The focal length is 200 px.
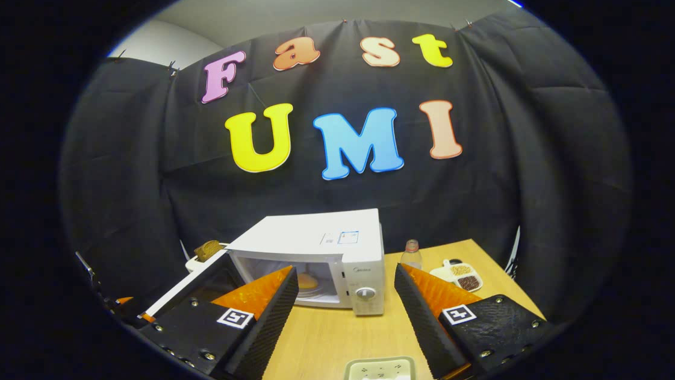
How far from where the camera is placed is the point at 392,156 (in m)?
0.74

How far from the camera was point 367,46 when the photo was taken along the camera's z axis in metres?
0.65

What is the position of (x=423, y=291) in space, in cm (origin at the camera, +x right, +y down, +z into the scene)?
(5.2, 7.1, 9.4)

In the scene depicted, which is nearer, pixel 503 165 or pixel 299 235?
pixel 299 235

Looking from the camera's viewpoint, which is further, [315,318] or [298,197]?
[298,197]

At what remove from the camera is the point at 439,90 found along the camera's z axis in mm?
666

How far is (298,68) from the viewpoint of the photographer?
0.68 metres

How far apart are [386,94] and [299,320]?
0.95 meters

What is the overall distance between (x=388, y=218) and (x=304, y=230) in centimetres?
40.9

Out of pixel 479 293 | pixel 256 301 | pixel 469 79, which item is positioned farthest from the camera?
pixel 469 79

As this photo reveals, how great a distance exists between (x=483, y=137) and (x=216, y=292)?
116.1 cm

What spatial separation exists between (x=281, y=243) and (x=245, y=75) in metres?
0.85

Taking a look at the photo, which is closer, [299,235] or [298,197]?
[299,235]

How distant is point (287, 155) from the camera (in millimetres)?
745

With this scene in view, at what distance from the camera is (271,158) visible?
74.7cm

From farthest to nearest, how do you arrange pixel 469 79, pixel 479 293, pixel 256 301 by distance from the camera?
pixel 469 79 → pixel 479 293 → pixel 256 301

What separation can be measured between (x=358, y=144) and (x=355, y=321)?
2.257 ft

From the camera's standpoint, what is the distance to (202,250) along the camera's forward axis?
0.52m

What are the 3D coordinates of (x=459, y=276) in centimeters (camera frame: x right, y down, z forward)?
(37.2, 30.3, 44.7)

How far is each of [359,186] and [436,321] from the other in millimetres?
708

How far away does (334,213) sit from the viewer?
24.74 inches

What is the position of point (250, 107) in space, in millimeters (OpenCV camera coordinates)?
(-386, -409, 708)

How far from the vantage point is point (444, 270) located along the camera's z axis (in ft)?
1.62
